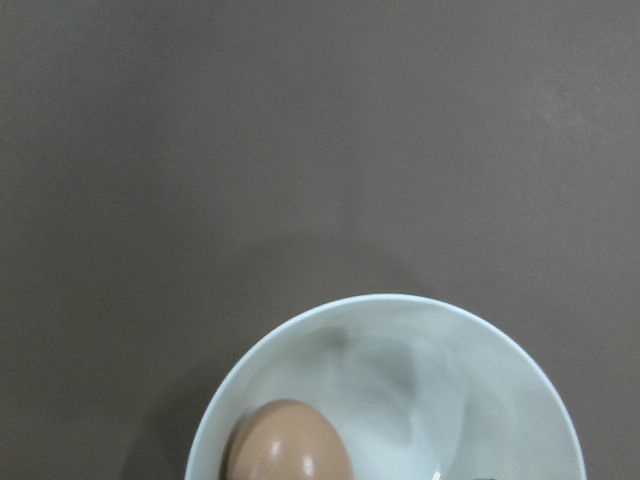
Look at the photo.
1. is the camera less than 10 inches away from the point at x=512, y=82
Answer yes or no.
Yes
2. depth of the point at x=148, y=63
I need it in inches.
7.6 inches
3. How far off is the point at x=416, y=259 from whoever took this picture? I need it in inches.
7.6 inches
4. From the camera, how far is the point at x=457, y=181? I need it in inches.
7.8 inches
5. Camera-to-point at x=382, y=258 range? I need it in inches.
7.6 inches
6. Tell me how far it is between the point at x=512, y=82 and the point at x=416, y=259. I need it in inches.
3.6 inches
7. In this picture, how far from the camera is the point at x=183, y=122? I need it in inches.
7.6 inches
